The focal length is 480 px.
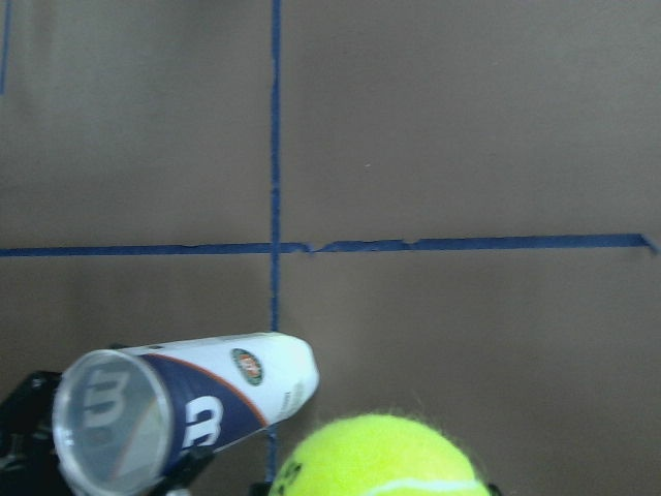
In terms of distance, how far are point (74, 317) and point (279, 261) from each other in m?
0.26

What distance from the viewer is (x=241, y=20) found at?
503 millimetres

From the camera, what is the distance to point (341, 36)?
46.1cm

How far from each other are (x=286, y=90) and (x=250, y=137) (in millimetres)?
60

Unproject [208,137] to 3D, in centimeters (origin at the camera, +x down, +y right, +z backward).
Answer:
(-11.4, -13.0, -50.3)

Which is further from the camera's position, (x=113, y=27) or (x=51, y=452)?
(x=113, y=27)

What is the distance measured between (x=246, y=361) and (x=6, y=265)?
429 mm

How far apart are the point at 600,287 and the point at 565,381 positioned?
77mm

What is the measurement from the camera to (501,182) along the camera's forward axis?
1.305ft

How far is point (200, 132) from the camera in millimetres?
507

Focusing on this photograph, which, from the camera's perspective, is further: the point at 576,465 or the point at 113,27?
the point at 113,27

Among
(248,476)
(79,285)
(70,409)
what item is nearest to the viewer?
(70,409)

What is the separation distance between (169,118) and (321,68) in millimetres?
180

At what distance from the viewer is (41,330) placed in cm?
55.7

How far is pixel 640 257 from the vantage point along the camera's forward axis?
358 millimetres

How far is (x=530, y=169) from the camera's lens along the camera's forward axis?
391 millimetres

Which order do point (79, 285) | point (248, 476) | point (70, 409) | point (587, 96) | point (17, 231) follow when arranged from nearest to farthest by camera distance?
1. point (70, 409)
2. point (587, 96)
3. point (248, 476)
4. point (79, 285)
5. point (17, 231)

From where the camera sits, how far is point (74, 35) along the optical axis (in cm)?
58.7

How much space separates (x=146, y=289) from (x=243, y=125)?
0.666 feet

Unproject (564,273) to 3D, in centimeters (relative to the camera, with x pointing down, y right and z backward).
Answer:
(2.1, 18.3, -37.5)

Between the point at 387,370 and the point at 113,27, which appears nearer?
the point at 387,370

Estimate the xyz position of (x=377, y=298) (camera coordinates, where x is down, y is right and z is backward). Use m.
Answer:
(0.046, 0.041, -0.424)

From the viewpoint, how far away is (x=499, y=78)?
40.7cm
